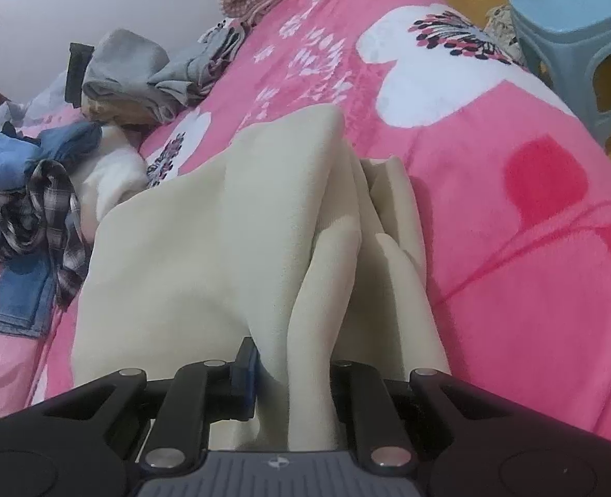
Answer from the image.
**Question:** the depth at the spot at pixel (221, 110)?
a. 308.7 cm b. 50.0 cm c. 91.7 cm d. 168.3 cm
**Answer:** b.

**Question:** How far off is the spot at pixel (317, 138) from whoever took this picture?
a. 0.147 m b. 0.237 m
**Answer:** a.

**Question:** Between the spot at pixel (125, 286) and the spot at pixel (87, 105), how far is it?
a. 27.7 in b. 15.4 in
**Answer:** a.

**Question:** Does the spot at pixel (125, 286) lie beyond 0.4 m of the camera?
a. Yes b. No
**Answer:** b.

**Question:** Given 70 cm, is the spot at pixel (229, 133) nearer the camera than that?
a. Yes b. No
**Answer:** a.

